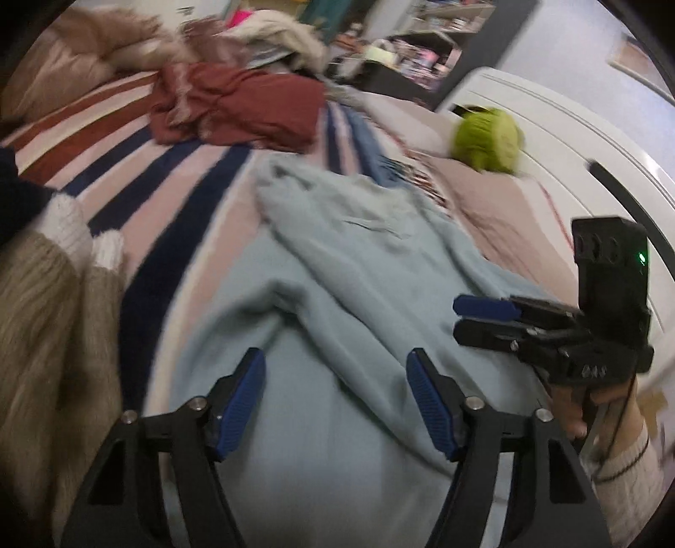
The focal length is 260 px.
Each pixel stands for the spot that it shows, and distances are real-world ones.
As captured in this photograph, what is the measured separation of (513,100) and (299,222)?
1.20m

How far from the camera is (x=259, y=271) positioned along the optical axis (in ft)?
0.48

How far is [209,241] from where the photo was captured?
0.17 m

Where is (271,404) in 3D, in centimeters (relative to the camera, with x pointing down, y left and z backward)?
(5.6, 3.0, -11.1)

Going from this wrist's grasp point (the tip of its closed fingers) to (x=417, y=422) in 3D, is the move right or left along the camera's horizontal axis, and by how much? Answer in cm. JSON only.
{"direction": "right", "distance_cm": 4.7}

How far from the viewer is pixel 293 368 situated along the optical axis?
0.425 ft

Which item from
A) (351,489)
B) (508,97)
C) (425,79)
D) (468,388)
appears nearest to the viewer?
(351,489)

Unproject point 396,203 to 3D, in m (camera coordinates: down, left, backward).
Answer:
(-0.114, -0.085, -0.346)

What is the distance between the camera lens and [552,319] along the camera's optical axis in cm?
15.8

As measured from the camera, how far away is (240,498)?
0.248 ft

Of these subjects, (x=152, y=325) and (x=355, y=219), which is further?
(x=355, y=219)

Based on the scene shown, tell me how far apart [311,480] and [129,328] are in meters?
0.12

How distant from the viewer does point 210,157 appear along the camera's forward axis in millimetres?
251

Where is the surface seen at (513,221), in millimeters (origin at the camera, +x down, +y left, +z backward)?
(-118, -334, -394)

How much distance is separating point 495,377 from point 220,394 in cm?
22.5

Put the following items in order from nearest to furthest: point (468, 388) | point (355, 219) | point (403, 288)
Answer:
point (468, 388) → point (403, 288) → point (355, 219)

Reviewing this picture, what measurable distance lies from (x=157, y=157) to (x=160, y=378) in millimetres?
242

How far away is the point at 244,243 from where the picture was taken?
0.18 metres

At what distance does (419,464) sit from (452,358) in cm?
8.9

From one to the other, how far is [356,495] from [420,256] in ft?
0.79

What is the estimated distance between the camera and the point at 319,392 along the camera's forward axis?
125 mm

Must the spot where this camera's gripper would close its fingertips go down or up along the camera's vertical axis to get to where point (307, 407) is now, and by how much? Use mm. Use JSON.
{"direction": "down", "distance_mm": 26}

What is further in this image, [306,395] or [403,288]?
[403,288]

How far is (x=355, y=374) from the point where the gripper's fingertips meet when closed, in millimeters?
16

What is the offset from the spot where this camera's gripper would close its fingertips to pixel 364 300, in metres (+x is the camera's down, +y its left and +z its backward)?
(-0.025, -0.018, -0.030)

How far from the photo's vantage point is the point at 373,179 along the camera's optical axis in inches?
15.78

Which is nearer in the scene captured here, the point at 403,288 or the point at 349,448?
the point at 349,448
